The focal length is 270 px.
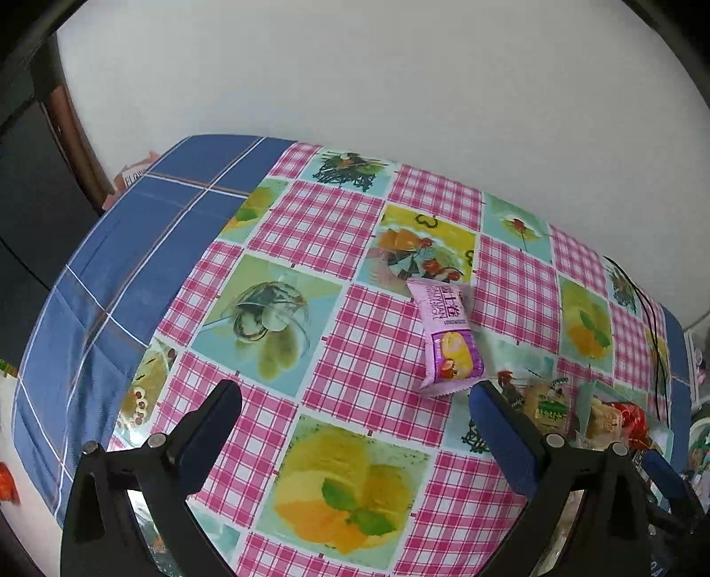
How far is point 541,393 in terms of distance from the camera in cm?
20.2

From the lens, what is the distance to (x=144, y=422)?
0.184 metres

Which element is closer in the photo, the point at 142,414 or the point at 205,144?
the point at 142,414

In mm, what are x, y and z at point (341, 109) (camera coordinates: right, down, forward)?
(-17, -289, 327)

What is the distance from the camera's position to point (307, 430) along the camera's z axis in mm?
200

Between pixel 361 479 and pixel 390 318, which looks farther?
pixel 390 318

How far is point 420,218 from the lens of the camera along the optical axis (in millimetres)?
305

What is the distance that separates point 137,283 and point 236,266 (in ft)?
0.451

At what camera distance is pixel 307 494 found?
6.92 inches

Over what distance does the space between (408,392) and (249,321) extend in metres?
0.157

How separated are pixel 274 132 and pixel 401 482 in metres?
0.513

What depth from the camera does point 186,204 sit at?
0.312m

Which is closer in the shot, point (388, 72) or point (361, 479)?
point (361, 479)

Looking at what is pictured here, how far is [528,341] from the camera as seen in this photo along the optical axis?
0.801 feet

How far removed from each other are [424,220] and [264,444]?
0.287 meters

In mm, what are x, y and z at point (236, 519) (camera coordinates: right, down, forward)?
(-97, 176, 157)

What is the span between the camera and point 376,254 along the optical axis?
0.278 metres

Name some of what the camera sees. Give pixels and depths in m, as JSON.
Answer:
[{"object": "purple snack packet", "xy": [447, 339], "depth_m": 0.205}, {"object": "green label", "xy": [548, 404], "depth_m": 0.196}, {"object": "checked tablecloth", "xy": [319, 226], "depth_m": 0.294}, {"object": "white wall", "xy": [355, 88], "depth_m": 0.298}]
